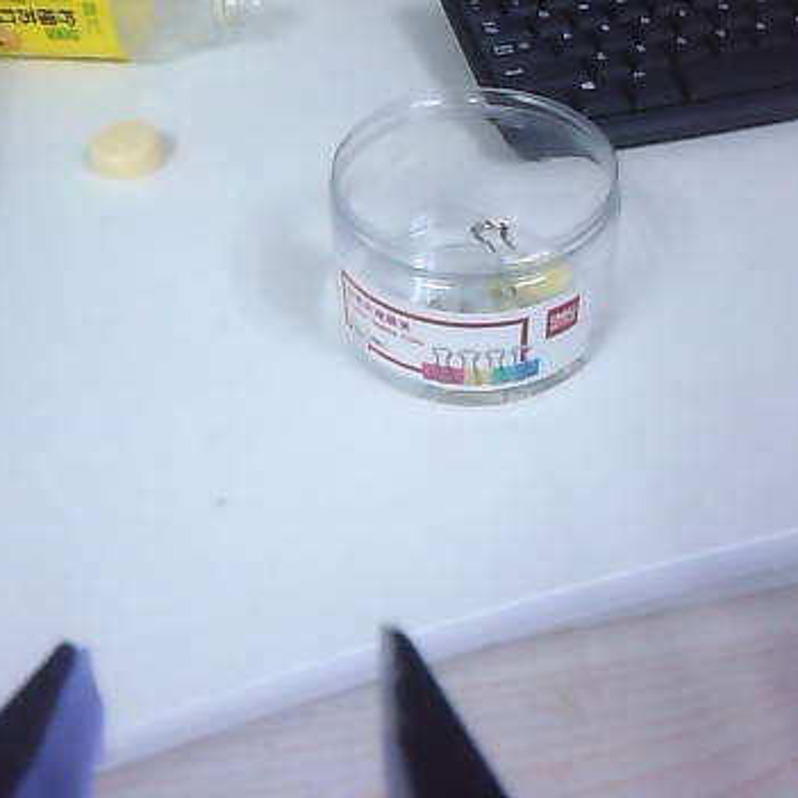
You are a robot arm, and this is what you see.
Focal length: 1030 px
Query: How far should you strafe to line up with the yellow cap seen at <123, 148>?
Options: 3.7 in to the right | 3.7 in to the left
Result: 3.7 in to the left
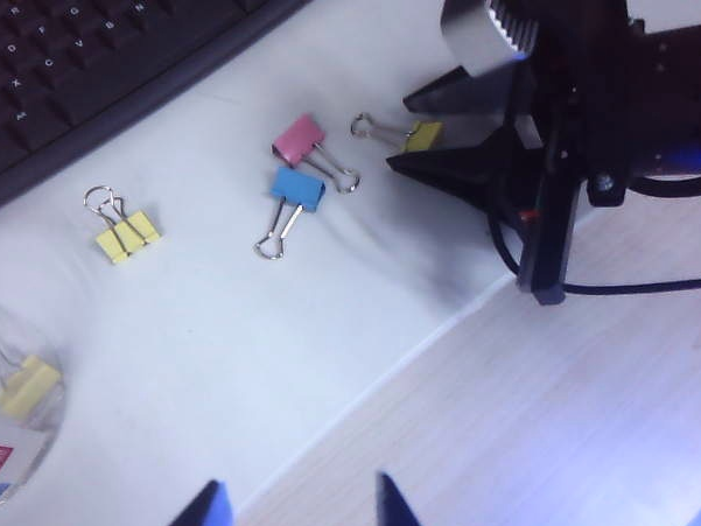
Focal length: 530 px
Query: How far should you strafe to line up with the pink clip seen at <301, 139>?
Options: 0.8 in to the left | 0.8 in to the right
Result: 0.8 in to the left
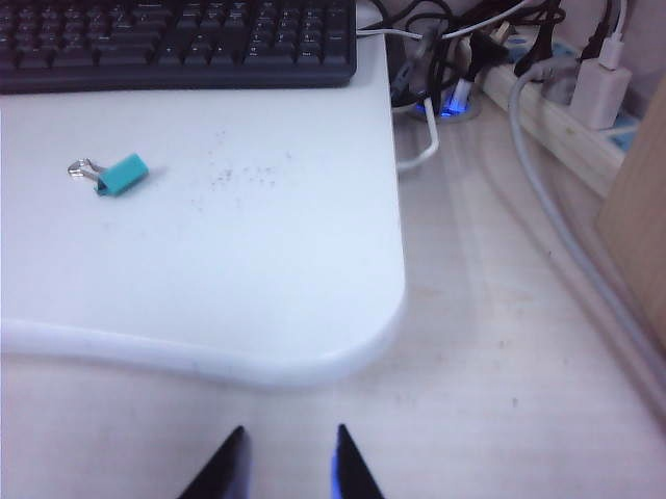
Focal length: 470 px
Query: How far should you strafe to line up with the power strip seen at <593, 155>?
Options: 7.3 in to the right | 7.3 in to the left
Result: 7.3 in to the right
